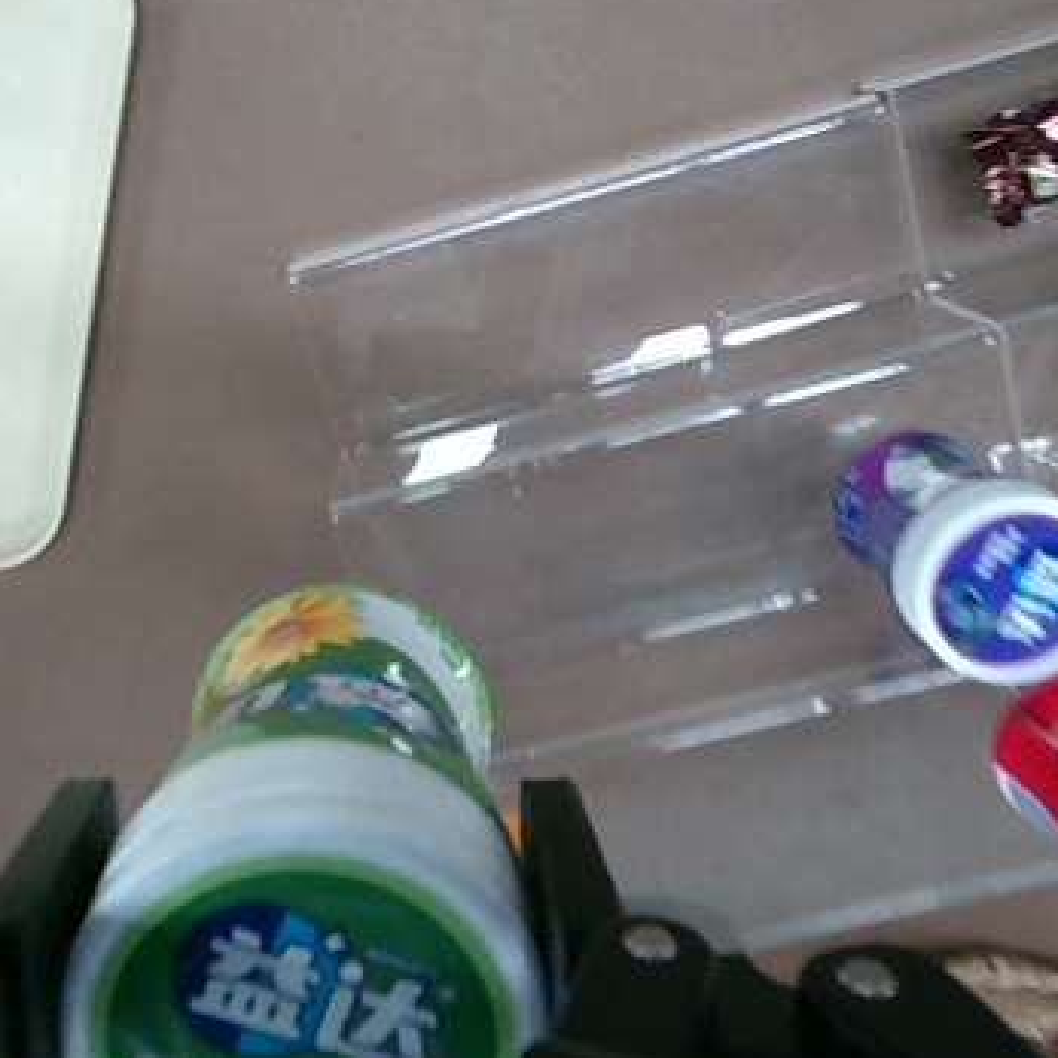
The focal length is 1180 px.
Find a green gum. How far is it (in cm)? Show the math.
Position in the image: (309, 937)
Edge pixels: (108, 867), (516, 867)
Span in pixels = 516 − 108 = 408 px
True span ≈ 4.5 cm
Distance = focal length × true span ÷ span in pixels = 1180 × 4.5 ÷ 408 = 13.0 cm
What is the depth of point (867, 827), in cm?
51.4
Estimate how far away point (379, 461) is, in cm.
49.5
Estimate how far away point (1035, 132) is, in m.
0.416
